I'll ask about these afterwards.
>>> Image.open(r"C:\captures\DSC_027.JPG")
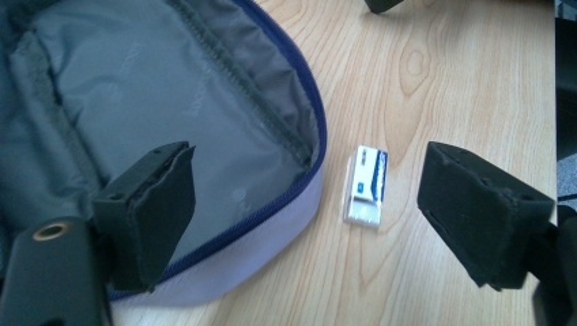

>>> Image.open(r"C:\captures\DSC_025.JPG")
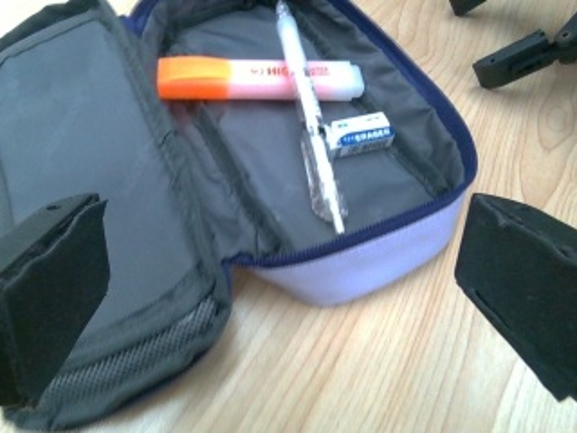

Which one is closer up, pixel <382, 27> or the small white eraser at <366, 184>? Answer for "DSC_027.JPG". The small white eraser at <366, 184>
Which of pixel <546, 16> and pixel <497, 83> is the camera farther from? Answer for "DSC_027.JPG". Pixel <546, 16>
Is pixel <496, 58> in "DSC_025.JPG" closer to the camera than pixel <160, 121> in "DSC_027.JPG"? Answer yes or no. No
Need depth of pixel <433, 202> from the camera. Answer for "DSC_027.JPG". About 9.6 centimetres
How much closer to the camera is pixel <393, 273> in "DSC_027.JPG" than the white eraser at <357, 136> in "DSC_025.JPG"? 6.6 centimetres
